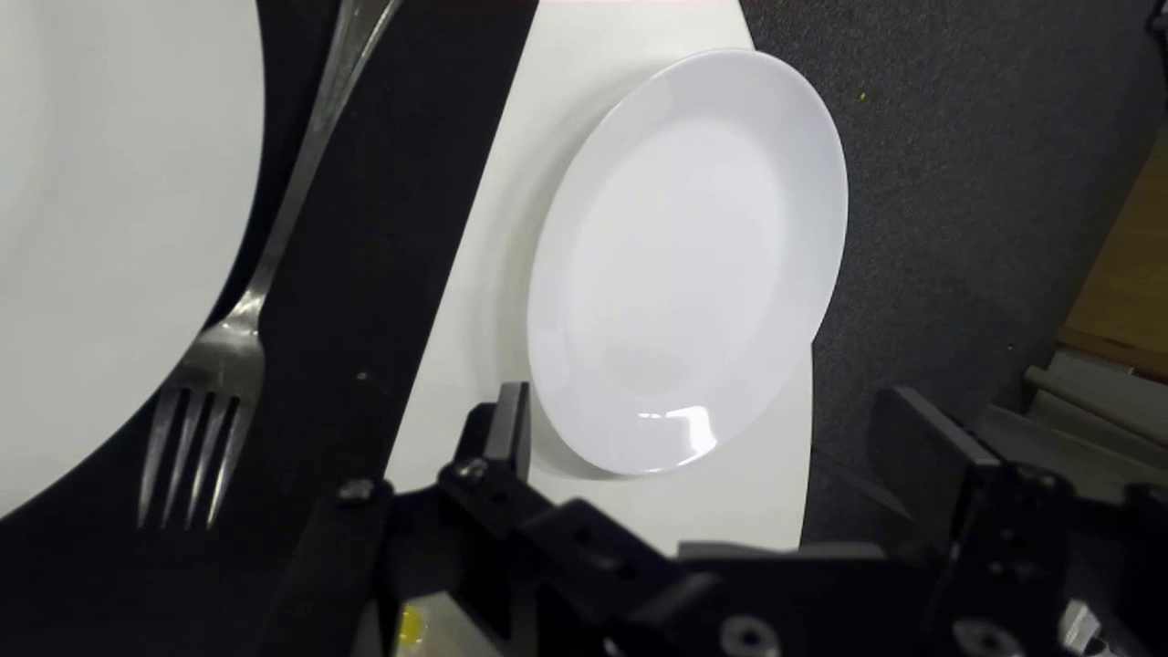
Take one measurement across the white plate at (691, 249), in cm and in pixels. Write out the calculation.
Actual span: about 18.9 cm
Edge pixels: (595, 465), (777, 60)
Span in pixels = sqrt((777 - 595)^2 + (465 - 60)^2) = 444 px
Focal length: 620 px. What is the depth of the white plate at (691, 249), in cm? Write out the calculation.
Distance = focal length * actual span / span in pixels = 620 * 18.9 / 444 = 26.4 cm
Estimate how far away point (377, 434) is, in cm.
22.7
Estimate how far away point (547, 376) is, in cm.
24.4
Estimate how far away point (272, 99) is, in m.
0.174
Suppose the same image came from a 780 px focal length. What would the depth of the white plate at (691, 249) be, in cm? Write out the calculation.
Distance = focal length * actual span / span in pixels = 780 * 18.9 / 444 = 33.2 cm
